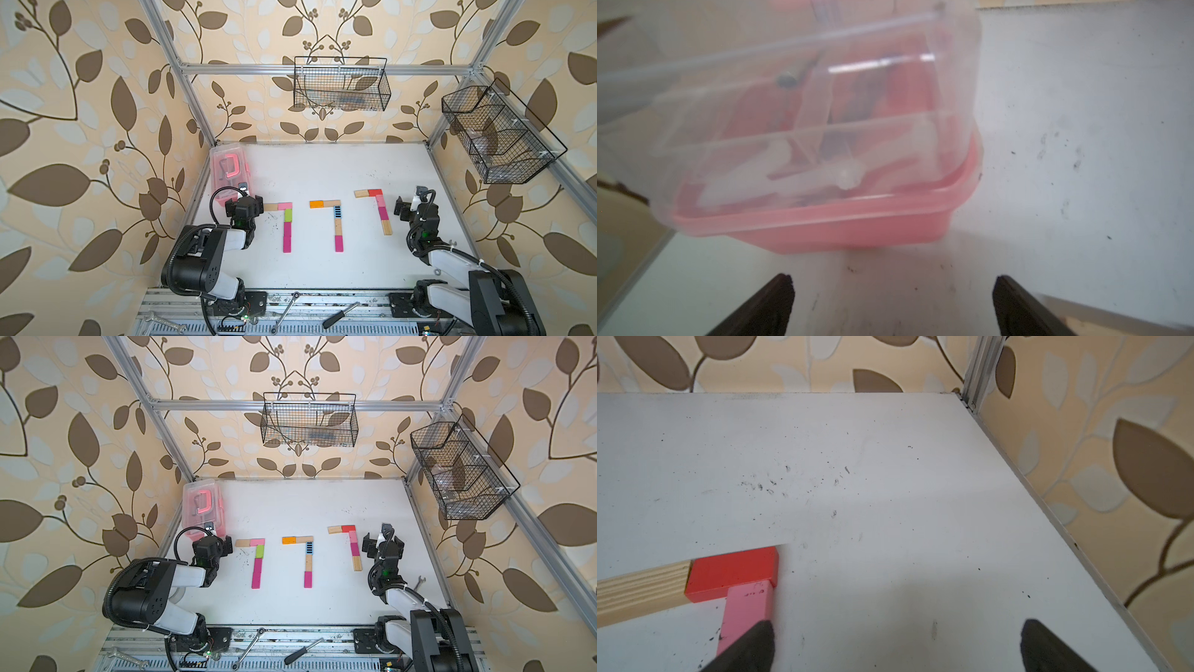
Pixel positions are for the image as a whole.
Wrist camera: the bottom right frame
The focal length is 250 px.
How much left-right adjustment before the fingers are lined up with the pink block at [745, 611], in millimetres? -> left: 111 mm
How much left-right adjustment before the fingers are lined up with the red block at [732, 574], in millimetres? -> left: 134 mm
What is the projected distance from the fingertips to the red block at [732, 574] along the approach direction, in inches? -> approx. 3.7 in
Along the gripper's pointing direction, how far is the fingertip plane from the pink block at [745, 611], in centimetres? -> approx. 6.7 cm
